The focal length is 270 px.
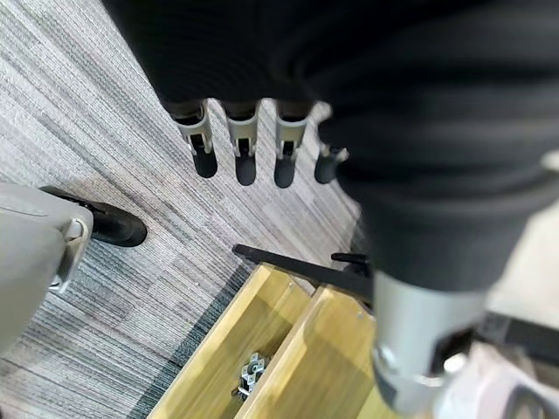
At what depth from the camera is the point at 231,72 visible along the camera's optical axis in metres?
0.07

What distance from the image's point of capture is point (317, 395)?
38.9 cm

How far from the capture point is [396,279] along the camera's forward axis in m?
0.06

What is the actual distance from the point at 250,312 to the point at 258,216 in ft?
0.74

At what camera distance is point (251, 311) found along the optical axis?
0.53 m

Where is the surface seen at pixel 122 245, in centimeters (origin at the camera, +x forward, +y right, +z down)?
(49.0, -29.5, 3.6)

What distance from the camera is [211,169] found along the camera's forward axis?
6.86 inches

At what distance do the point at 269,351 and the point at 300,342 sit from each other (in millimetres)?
204

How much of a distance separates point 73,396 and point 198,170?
21.81 inches

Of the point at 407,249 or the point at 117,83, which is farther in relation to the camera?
the point at 117,83

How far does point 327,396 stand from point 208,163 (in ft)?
1.27

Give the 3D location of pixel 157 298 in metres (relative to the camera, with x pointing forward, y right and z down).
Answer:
(0.539, -0.255, 0.144)

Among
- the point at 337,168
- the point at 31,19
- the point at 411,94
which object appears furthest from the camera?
the point at 31,19

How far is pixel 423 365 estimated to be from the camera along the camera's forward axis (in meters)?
0.07

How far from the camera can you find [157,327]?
54.1 centimetres

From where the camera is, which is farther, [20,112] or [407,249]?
[20,112]

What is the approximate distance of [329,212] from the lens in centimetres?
76.3

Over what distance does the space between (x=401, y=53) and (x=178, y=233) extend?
0.57 m

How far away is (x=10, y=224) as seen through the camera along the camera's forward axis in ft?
0.59

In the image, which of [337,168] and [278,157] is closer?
[337,168]

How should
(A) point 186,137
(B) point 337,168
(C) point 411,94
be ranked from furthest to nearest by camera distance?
1. (A) point 186,137
2. (B) point 337,168
3. (C) point 411,94

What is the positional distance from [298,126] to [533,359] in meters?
0.23

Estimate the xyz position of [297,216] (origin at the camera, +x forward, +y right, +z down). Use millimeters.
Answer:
(708, 30, -26)
